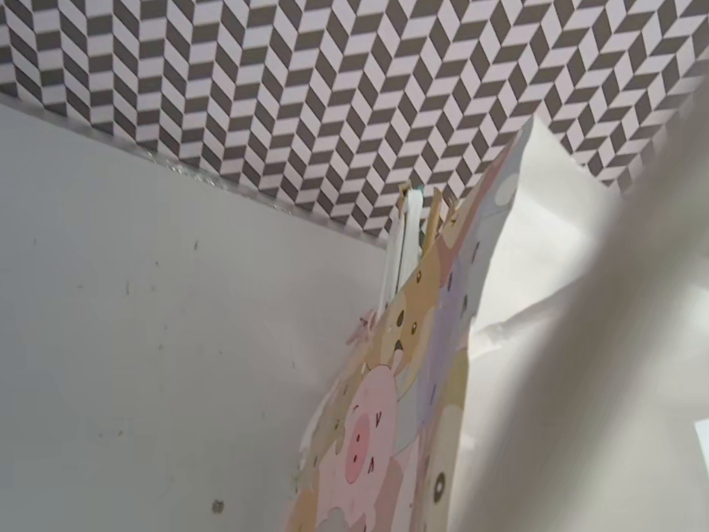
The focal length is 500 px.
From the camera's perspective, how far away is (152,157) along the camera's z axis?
683 mm

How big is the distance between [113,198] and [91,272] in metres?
0.103

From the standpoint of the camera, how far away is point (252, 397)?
0.511 metres

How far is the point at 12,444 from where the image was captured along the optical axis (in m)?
0.414

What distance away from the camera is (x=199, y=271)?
0.585m

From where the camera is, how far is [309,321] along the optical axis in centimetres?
59.6

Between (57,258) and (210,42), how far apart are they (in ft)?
0.883

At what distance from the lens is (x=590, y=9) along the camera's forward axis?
54.3 centimetres

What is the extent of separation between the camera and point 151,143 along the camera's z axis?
0.690 m

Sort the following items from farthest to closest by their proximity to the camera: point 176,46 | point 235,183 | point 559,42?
point 235,183, point 176,46, point 559,42

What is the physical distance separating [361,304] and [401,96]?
0.777ft

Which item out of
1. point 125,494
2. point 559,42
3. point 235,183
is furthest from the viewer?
point 235,183

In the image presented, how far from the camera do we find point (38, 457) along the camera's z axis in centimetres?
41.3

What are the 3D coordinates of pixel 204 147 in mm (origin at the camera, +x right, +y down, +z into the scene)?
(-183, -131, 686)

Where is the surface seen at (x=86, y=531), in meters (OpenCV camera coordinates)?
(-0.212, 0.200, 0.389)

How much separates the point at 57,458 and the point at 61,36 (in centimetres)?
42.9

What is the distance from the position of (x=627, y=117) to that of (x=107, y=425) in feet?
2.130

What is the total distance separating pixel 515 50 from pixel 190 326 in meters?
0.449

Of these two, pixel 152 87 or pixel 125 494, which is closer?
pixel 125 494

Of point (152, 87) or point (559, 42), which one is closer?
point (559, 42)

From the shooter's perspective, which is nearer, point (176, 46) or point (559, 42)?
point (559, 42)

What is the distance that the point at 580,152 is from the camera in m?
0.644

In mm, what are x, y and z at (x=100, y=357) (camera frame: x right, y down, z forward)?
(-234, 86, 484)
